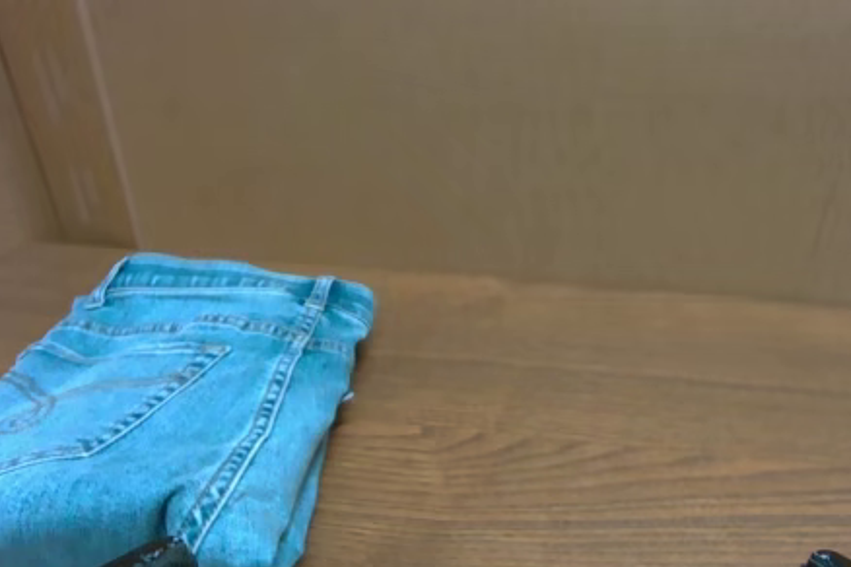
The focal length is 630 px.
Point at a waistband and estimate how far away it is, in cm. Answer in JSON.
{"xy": [154, 272], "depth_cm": 46.0}
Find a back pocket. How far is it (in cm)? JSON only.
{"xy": [72, 399], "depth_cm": 33.1}
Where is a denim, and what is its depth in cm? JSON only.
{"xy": [144, 433], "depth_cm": 30.6}
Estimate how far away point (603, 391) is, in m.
0.455
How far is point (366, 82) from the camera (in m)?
0.551
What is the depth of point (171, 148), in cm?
59.7
